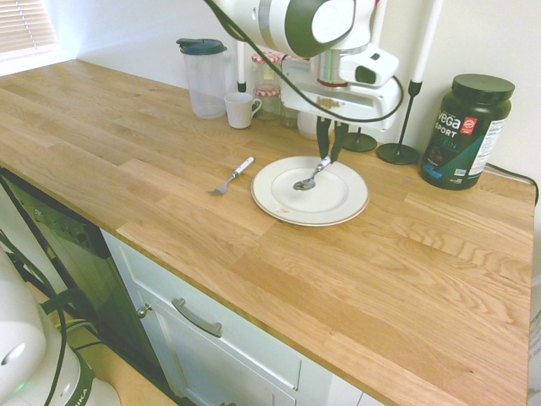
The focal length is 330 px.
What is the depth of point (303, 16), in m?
0.357
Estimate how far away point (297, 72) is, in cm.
53.3
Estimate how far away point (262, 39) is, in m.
0.415
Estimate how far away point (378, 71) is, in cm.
44.4
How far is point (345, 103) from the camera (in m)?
0.518
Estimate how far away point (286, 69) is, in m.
0.544
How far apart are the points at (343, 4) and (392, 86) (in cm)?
14.3
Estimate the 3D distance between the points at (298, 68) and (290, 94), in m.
0.050
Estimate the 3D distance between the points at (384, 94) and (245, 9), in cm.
21.7
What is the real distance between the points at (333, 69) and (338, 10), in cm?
9.9
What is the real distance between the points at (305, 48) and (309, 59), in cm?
14.6
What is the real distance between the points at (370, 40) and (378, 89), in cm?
6.7
